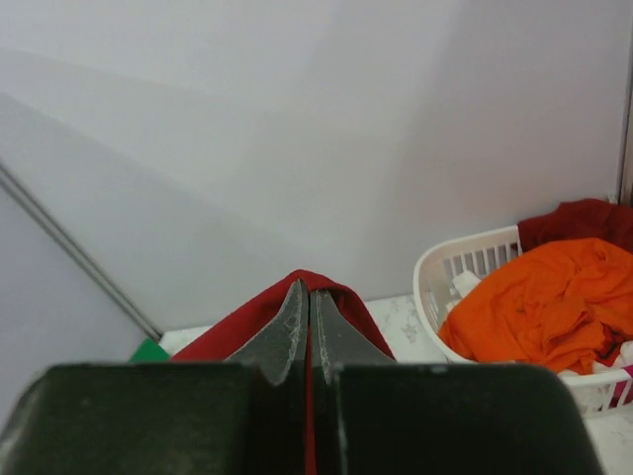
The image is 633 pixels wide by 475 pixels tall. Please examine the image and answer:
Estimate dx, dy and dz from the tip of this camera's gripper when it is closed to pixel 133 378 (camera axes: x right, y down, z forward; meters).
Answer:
(-0.014, -0.008, -0.115)

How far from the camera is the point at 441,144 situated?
2.216 feet

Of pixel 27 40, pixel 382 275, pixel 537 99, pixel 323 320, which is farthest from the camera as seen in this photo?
pixel 382 275

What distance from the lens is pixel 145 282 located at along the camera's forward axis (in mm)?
1037

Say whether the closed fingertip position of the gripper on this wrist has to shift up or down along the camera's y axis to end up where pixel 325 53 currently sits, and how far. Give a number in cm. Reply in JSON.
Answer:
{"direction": "up", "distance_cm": 31.2}

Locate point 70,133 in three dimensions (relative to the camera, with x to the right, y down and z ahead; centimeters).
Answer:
(-49.0, -21.2, 77.0)

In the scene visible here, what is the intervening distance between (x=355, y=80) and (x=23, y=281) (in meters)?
0.836

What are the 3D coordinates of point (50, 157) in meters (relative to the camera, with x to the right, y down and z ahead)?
(-0.562, -0.172, 0.815)

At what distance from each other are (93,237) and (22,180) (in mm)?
191

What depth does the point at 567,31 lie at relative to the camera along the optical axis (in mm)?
541

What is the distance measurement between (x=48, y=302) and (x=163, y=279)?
26.0 cm

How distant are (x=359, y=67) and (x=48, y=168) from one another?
699mm

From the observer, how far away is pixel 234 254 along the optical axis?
923mm

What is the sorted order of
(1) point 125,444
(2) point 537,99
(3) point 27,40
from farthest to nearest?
(3) point 27,40 > (2) point 537,99 > (1) point 125,444

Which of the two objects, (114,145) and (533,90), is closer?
(533,90)

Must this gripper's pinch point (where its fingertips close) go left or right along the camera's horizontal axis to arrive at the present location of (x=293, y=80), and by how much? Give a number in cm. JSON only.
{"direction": "left", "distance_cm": 3.4}

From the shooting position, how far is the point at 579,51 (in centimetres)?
55.5

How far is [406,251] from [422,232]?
0.205 feet

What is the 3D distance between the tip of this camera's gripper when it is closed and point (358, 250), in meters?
0.716

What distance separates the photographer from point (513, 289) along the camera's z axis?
0.681 metres

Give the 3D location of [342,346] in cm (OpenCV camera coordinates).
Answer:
(0.6, 2.4, 8.6)

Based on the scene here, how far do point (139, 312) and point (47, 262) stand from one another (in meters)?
0.291

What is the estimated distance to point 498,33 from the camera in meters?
0.555

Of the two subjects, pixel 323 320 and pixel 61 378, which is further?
pixel 323 320

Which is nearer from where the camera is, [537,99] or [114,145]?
[537,99]

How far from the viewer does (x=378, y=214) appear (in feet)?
2.583

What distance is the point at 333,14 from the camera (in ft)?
1.870
